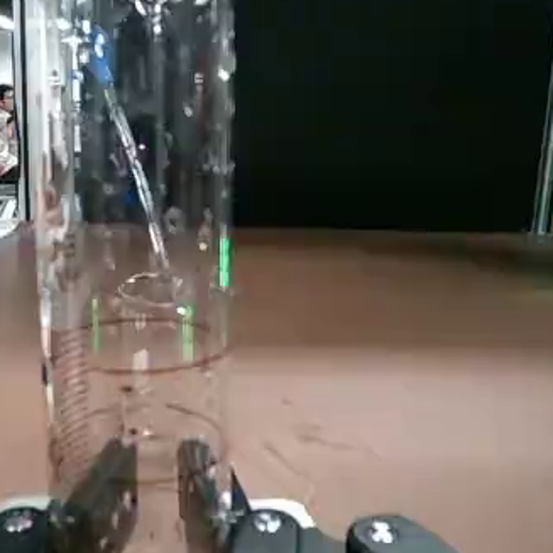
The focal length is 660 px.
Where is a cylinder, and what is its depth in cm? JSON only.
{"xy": [131, 9], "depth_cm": 10.2}
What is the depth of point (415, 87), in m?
1.428
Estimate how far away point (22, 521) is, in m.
0.108
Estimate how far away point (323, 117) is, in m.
1.437
